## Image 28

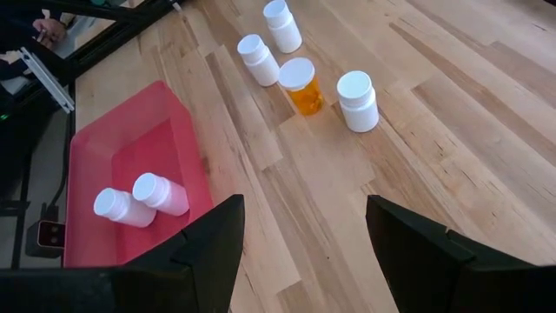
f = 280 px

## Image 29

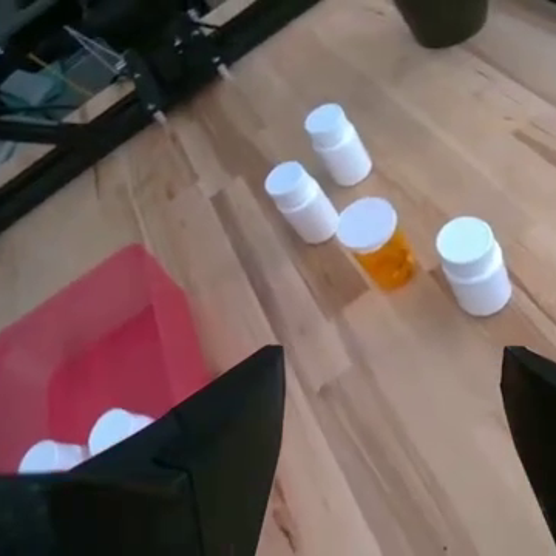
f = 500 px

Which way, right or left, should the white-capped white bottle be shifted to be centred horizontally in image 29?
left
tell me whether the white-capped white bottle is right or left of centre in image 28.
left
